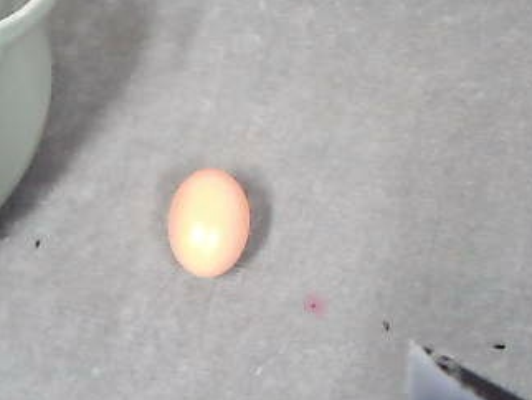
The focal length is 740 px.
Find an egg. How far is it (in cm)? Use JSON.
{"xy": [210, 204], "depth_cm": 37.7}
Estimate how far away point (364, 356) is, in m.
0.370
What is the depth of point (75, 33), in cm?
48.9
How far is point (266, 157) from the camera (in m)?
0.427
